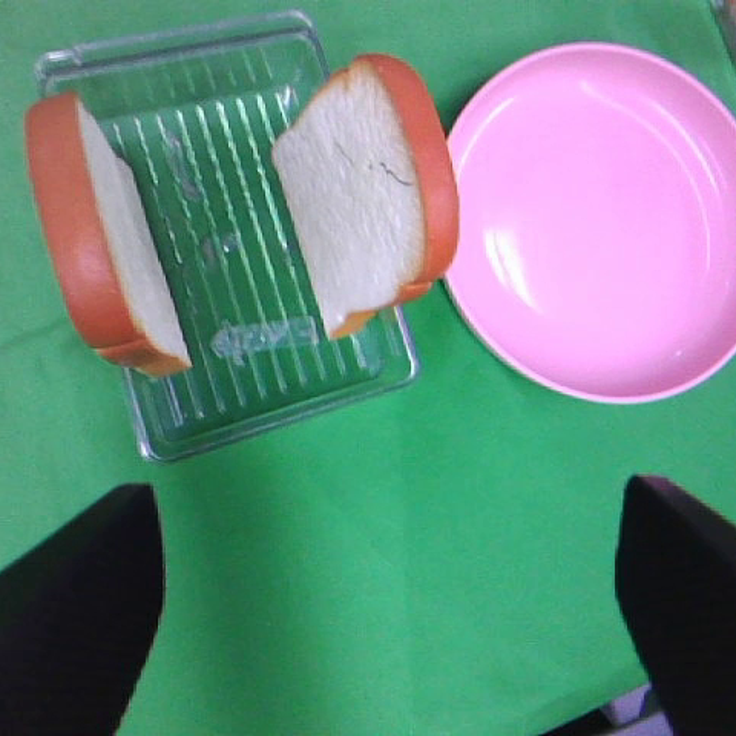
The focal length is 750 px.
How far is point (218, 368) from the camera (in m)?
0.39
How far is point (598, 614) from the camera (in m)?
0.43
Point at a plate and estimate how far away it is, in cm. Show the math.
Position in the image: (611, 272)
Edge pixels: (607, 400), (615, 45)
Apparent size = √((615 - 607)² + (400 - 45)²) = 355 px
Physical size ≈ 20.3 cm
Depth = focal length × physical size / apparent size = 750 × 20.3 / 355 = 42.9 cm
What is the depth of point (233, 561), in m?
0.38
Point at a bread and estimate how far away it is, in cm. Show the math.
Position in the image: (362, 161)
Edge pixels: (336, 73), (405, 299)
Apparent size = √((405 - 336)² + (299 - 73)²) = 236 px
Physical size ≈ 10.1 cm
Depth = focal length × physical size / apparent size = 750 × 10.1 / 236 = 32.1 cm
